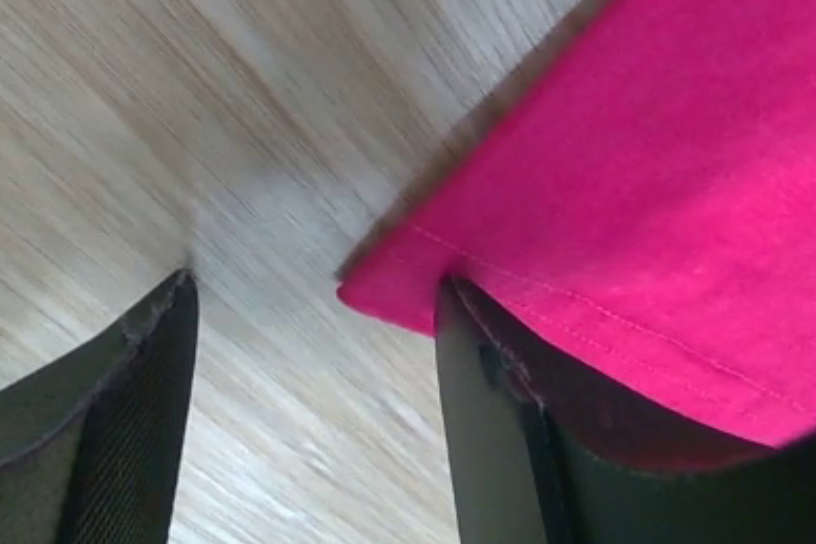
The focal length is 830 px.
| range to the red cloth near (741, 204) from gripper tips | 7.7 cm |
